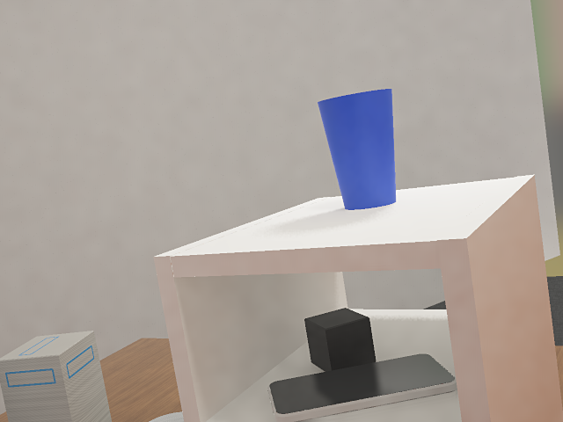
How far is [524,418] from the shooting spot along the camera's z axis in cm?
45.9

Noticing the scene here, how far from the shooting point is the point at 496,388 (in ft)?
1.268

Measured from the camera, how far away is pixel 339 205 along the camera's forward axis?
0.631 metres

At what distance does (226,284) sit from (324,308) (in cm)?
19.4

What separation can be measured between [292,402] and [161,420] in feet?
0.661

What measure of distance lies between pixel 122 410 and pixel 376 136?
64.2 centimetres

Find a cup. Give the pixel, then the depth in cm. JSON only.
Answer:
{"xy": [361, 147], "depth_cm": 55.2}

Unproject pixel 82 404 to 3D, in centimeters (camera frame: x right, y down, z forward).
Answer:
(-20.2, 19.7, 59.5)

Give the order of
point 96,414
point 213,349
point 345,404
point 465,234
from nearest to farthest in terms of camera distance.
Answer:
point 465,234 < point 345,404 < point 213,349 < point 96,414

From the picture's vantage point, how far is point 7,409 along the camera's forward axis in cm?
58.4

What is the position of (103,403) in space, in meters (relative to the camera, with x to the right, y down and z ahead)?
(-0.193, 0.209, 0.636)

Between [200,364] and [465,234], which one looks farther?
[200,364]

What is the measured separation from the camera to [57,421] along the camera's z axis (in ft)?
1.892

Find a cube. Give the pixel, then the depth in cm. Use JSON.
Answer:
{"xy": [339, 339], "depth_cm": 54.1}

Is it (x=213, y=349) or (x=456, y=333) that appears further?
(x=213, y=349)

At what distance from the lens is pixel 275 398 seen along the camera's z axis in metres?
0.493

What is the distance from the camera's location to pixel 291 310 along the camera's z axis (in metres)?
0.625

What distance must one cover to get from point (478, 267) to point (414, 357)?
0.189m

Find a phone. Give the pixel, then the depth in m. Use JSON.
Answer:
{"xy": [359, 388], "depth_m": 0.490}

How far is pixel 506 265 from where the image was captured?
17.67 inches
